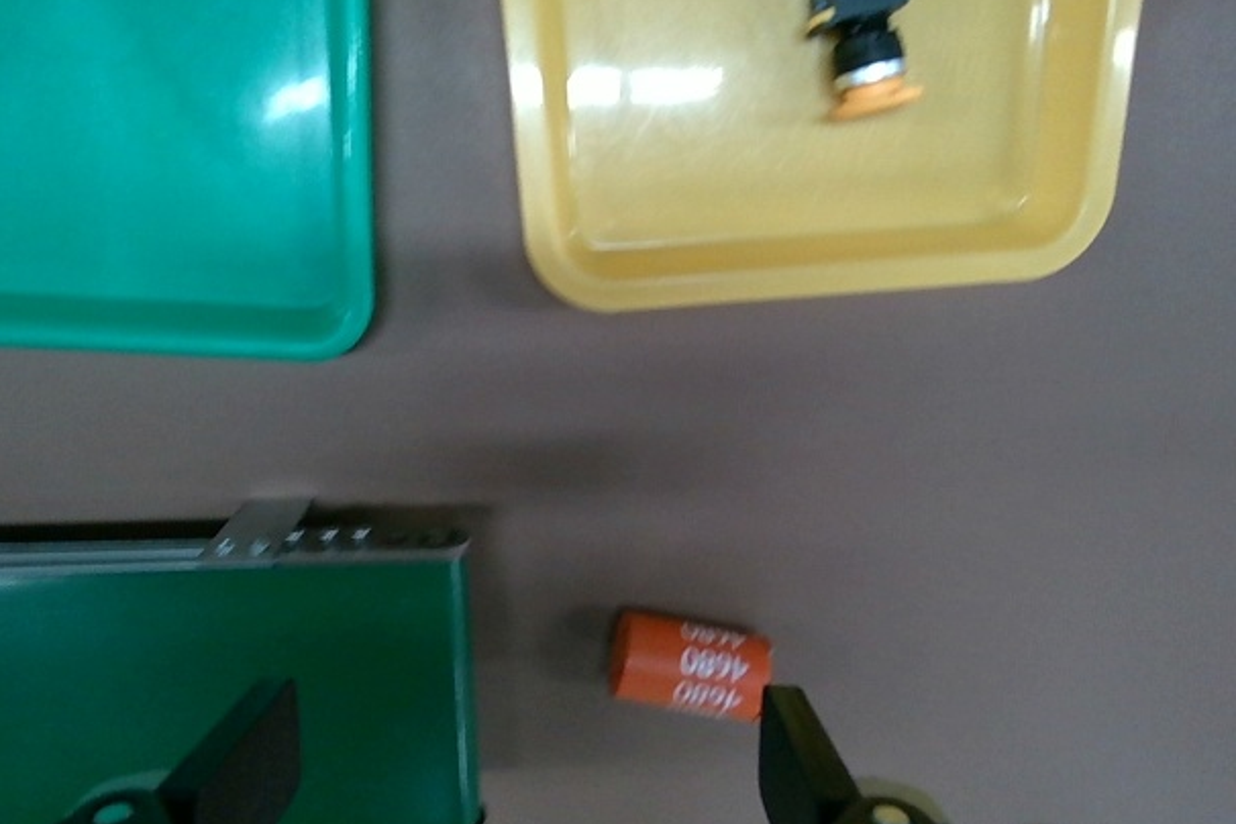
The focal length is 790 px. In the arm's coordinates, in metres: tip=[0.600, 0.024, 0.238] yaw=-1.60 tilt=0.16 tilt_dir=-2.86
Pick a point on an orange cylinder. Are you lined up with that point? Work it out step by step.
Orange cylinder: pixel (676, 663)
Where the gripper would land: (538, 411)
Offset right in the image: about 0.067 m
Offset up in the image: about -0.126 m
Image right, in the arm's axes = (cos(yaw), sin(yaw)) = (cos(-1.60), sin(-1.60)) = (-0.029, -1.000)
Image up, in the arm's axes = (-sin(yaw), cos(yaw)) = (1.000, -0.029)
Move = offset right * image right + offset up * image up = 0.067 * (-0.029, -1.000) + (-0.126) * (1.000, -0.029) = (-0.128, -0.063) m
New position = tip + move = (0.600, 0.024) + (-0.128, -0.063) = (0.472, -0.039) m
Length of the move = sqrt((-0.128)^2 + (-0.063)^2) = 0.143 m
Lined up (within 0.02 m)? 0.143 >= 0.02, so no
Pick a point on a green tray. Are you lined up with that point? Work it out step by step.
Green tray: pixel (149, 92)
Where the gripper would land: (538, 411)
Offset right in the image: about -0.166 m
Offset up in the image: about 0.149 m
Image right, in the arm's axes = (cos(yaw), sin(yaw)) = (cos(-1.60), sin(-1.60)) = (-0.029, -1.000)
Image up, in the arm's axes = (-sin(yaw), cos(yaw)) = (1.000, -0.029)
Move = offset right * image right + offset up * image up = -0.166 * (-0.029, -1.000) + 0.149 * (1.000, -0.029) = (0.154, 0.162) m
New position = tip + move = (0.600, 0.024) + (0.154, 0.162) = (0.754, 0.186) m
Length of the move = sqrt(0.154^2 + 0.162^2) = 0.224 m
Lined up (within 0.02 m)? 0.224 >= 0.02, so no
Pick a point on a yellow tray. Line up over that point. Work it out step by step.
Yellow tray: pixel (690, 178)
Where the gripper would land: (538, 411)
Offset right in the image: about 0.073 m
Offset up in the image: about 0.111 m
Image right, in the arm's axes = (cos(yaw), sin(yaw)) = (cos(-1.60), sin(-1.60)) = (-0.029, -1.000)
Image up, in the arm's axes = (-sin(yaw), cos(yaw)) = (1.000, -0.029)
Move = offset right * image right + offset up * image up = 0.073 * (-0.029, -1.000) + 0.111 * (1.000, -0.029) = (0.109, -0.076) m
New position = tip + move = (0.600, 0.024) + (0.109, -0.076) = (0.709, -0.052) m
Length of the move = sqrt(0.109^2 + (-0.076)^2) = 0.133 m
Already lined up (within 0.02 m)? 0.133 >= 0.02, so no
